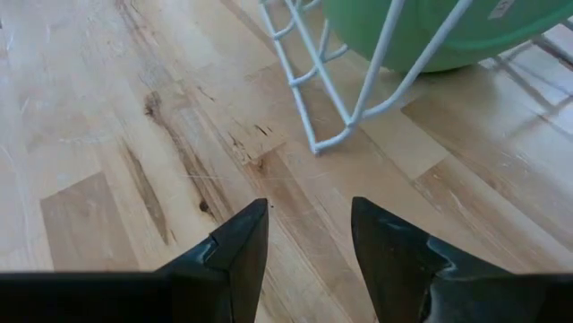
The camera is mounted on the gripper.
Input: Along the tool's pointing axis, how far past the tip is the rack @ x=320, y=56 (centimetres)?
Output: approx. 19.7 centimetres
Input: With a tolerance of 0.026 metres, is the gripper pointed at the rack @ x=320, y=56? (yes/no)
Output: no
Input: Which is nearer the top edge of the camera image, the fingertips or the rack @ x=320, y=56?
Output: the rack @ x=320, y=56
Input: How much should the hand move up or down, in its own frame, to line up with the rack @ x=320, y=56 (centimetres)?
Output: up by 5.2 centimetres
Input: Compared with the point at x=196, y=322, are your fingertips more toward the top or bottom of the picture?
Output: top
